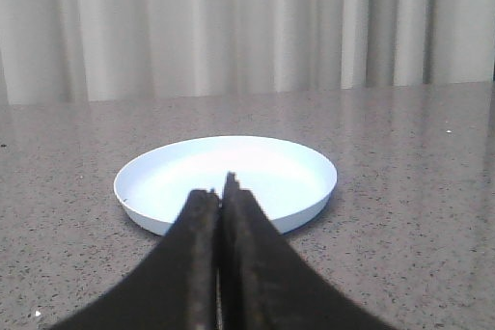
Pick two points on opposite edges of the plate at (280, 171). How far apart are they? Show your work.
Real size ≈ 18.0 cm
Edge pixels: (113, 186), (336, 184)
Apparent size = √((336 - 113)² + (186 - 184)²) = 223 px
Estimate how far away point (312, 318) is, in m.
0.066
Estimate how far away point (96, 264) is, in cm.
31.3
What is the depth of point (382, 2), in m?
0.754
